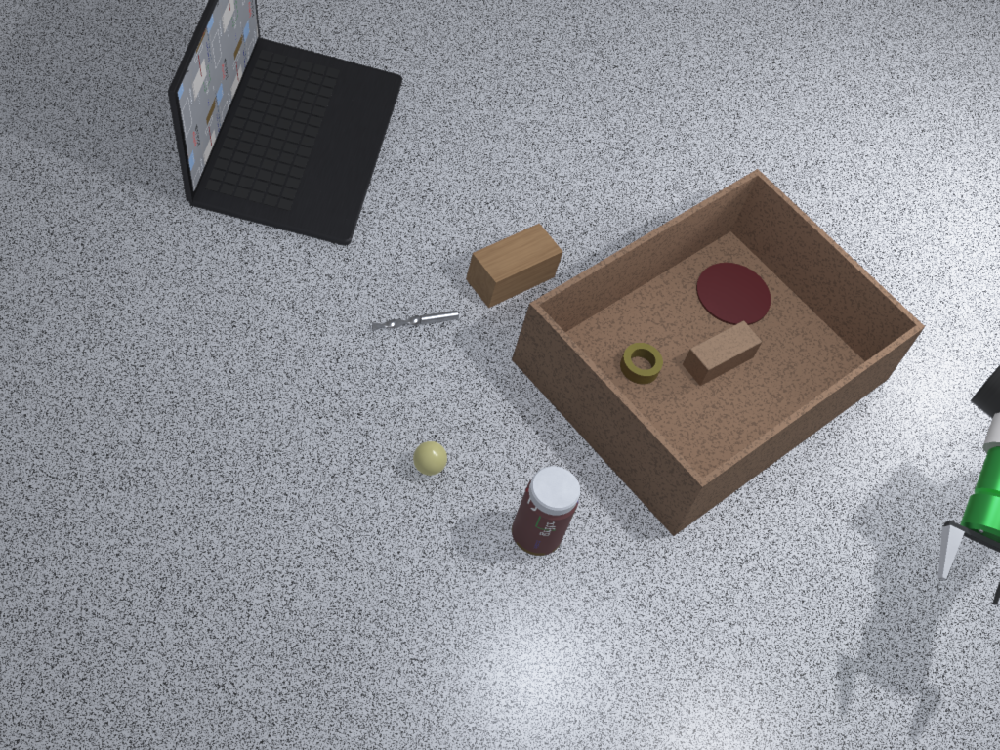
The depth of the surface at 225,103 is 2.0 meters.
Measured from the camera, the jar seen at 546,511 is 1.6 meters away.
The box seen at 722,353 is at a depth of 1.9 meters.
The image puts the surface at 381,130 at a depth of 2.0 meters.
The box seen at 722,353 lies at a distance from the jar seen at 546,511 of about 0.4 meters.
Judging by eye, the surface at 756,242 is 2.0 meters from the camera.
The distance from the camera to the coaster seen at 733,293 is 2.0 meters.
